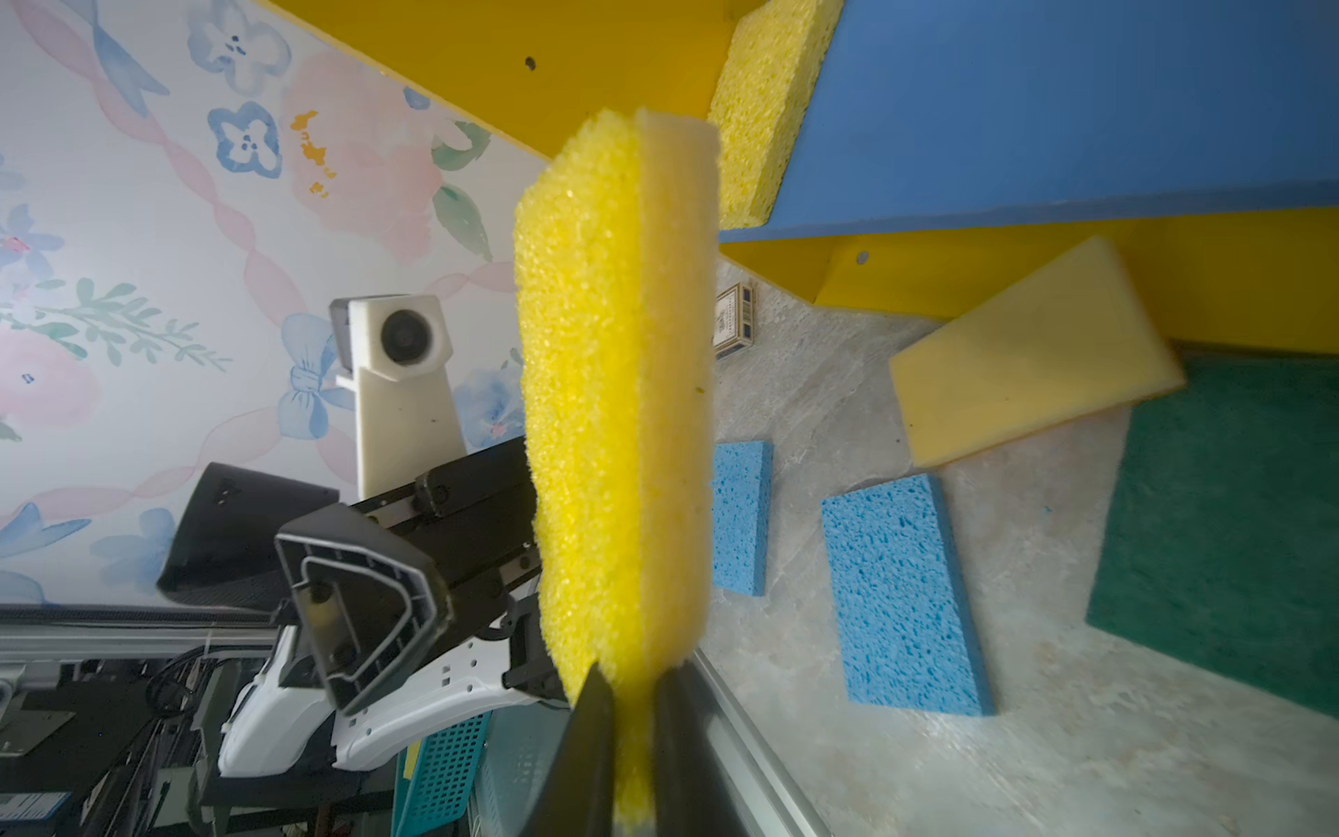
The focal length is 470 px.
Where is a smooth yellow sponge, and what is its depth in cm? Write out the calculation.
Location: (1057, 350)
Edge pixels: (1007, 288), (1050, 424)
Size in pixels = √((1050 - 1007)² + (424 - 288)²) = 143 px
True size ≈ 7.0 cm
Depth = focal length · true size / size in pixels = 470 · 7.0 / 143 = 23.0 cm
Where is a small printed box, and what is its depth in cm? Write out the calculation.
Location: (732, 335)
Edge pixels: (734, 285), (734, 351)
Size in pixels = 351 - 285 = 66 px
True size ≈ 6.5 cm
Depth = focal length · true size / size in pixels = 470 · 6.5 / 66 = 46.3 cm
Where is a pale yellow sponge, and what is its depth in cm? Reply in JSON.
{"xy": [616, 216], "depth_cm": 6.8}
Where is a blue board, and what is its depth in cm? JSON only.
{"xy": [1020, 111], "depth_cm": 15.5}
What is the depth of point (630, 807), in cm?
7.8
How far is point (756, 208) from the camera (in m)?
0.248
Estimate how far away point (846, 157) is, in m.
0.214
